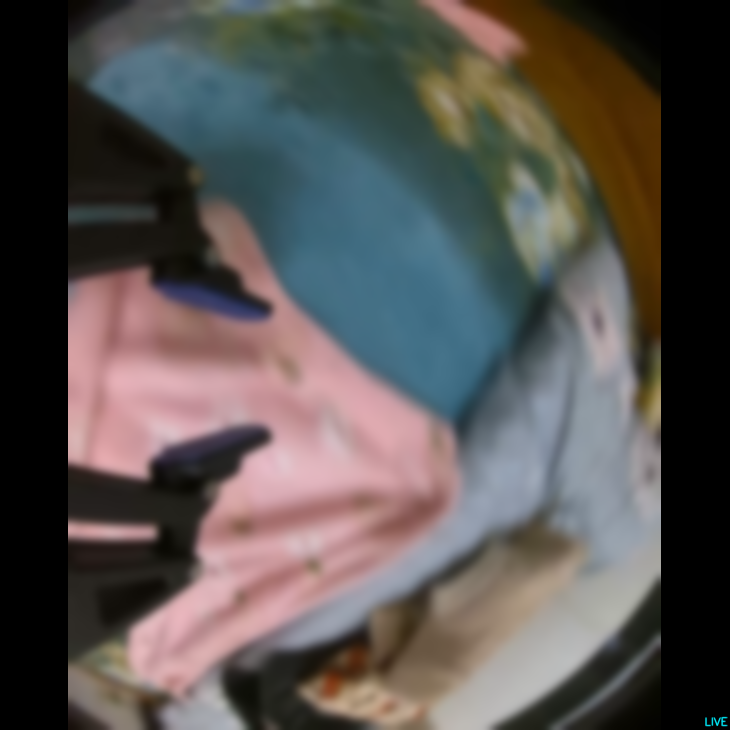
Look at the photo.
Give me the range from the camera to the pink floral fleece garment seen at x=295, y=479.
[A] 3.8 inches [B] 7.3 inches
B

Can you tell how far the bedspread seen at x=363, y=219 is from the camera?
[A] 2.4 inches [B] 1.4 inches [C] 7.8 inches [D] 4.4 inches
C

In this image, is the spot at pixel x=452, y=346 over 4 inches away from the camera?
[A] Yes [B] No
A

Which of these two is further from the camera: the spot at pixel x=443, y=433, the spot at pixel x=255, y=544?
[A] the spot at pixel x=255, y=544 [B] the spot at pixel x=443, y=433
B

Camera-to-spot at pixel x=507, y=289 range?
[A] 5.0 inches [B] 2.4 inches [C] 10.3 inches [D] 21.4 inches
C

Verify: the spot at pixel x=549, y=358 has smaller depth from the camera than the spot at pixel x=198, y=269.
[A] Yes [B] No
B

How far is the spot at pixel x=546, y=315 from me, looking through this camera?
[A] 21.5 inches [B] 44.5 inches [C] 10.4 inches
C

